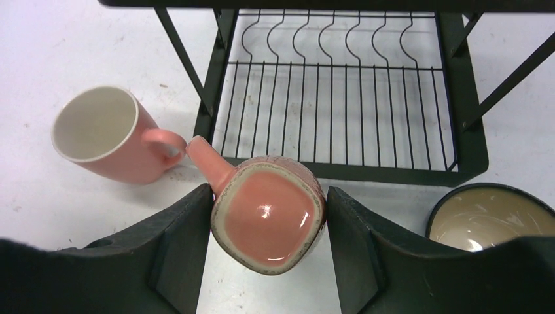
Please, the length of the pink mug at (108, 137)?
Approximately 115 millimetres.

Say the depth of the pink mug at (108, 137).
Approximately 304 millimetres.

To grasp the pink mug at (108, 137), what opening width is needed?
Approximately 75 millimetres.

